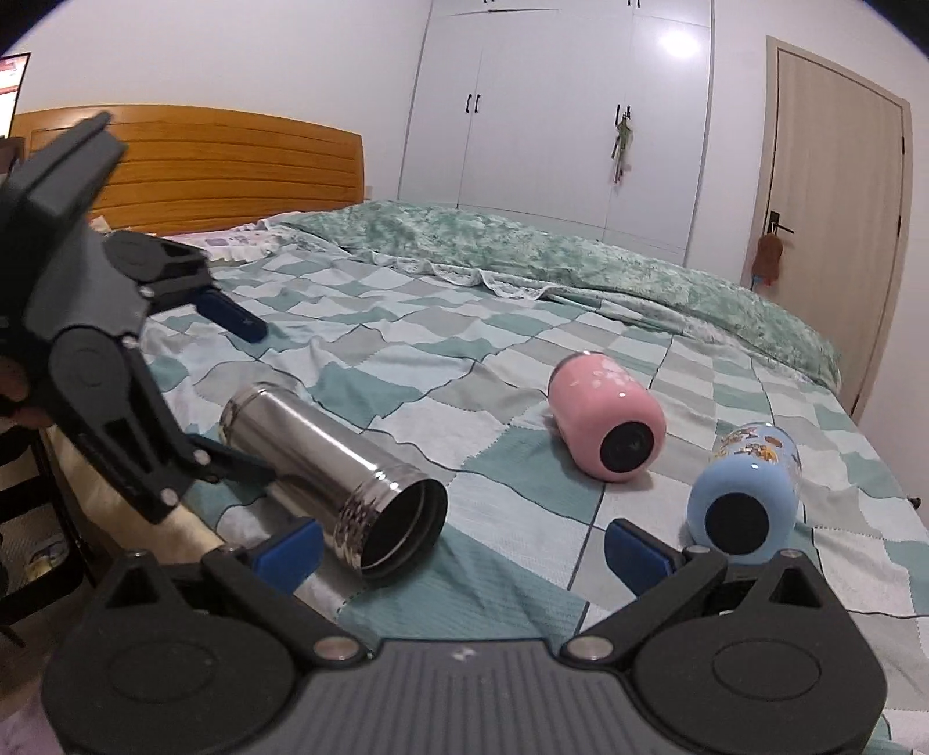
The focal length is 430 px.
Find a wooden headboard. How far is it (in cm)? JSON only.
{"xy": [202, 168], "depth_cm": 117.8}
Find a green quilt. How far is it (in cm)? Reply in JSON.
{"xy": [580, 261], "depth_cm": 102.3}
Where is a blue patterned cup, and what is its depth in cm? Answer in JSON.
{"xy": [746, 494], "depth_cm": 22.4}
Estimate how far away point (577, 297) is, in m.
0.956
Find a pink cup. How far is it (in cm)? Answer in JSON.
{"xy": [607, 424], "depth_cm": 30.5}
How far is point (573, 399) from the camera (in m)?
0.338
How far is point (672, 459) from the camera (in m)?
0.375
